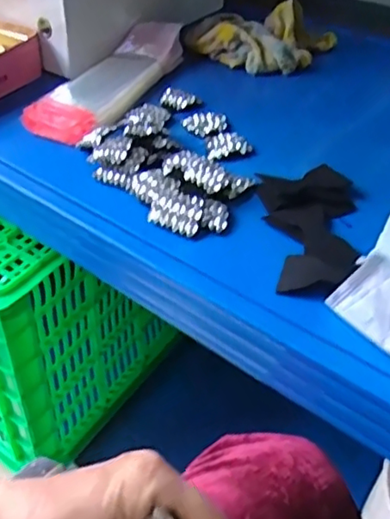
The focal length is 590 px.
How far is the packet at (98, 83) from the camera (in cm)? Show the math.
Endpoints: (35, 134), (182, 25)
True size ≈ 23.3 cm
Size in the image = √((182 - 35)² + (134 - 25)²) = 183 px
Distance = focal length × true size / size in the image = 590 × 23.3 / 183 = 75.1 cm
